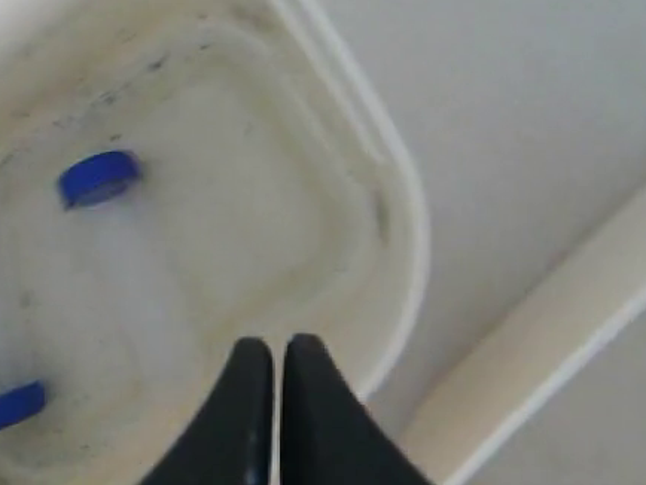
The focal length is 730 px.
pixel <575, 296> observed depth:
32.1 cm.
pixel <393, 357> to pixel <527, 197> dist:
9.1 cm.
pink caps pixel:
Pink caps not visible.
